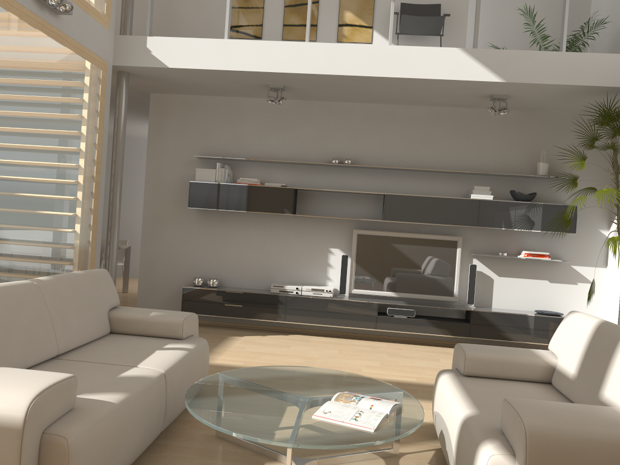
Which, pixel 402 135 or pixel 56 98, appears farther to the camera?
pixel 402 135

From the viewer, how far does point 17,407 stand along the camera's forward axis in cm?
191

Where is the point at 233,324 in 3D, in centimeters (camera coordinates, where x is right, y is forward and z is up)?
(-90, 634, -109)

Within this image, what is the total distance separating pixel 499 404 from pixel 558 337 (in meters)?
0.78

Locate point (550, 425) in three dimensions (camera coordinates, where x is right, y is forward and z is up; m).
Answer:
(0.90, 2.01, -0.73)

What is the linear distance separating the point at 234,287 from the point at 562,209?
147 inches

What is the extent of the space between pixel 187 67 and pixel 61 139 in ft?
4.67

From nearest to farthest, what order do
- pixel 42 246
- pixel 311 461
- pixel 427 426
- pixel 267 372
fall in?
pixel 311 461
pixel 267 372
pixel 427 426
pixel 42 246

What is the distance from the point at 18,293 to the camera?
109 inches

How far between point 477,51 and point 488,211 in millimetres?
1688

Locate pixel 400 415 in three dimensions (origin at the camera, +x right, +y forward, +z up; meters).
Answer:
(0.43, 2.56, -0.87)

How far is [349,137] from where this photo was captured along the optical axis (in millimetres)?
6212

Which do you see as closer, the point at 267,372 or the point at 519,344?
the point at 267,372

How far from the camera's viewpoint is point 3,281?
3911mm

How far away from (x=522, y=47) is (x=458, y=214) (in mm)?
2849

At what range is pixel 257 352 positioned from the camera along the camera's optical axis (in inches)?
203

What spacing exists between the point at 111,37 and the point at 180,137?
4.70 feet

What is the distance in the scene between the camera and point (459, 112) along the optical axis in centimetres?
610

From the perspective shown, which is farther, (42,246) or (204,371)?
(42,246)

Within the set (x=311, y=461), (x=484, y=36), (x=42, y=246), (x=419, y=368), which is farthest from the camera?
(x=484, y=36)

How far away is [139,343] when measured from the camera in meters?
3.40

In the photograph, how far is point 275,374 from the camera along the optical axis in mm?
3118

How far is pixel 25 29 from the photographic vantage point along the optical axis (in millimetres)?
3952
